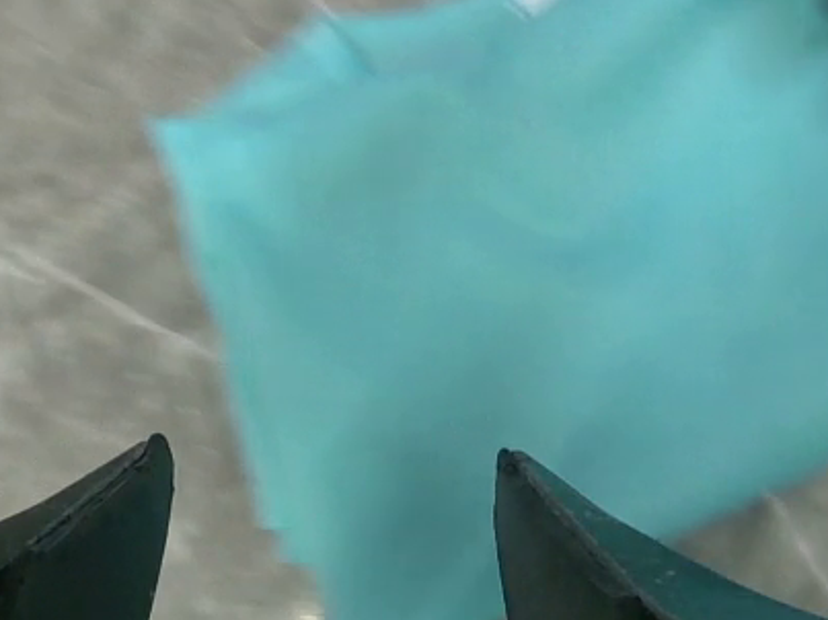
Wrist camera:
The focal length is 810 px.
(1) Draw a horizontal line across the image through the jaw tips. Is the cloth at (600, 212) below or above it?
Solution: In the image, the cloth at (600, 212) is above the jaw tips.
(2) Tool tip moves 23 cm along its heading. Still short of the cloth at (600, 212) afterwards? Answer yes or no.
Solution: No
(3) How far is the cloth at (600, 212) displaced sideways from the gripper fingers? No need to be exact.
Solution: Approximately 8 cm to the right.
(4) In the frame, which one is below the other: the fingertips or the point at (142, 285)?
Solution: The fingertips appear below the point at (142, 285) in the frame.
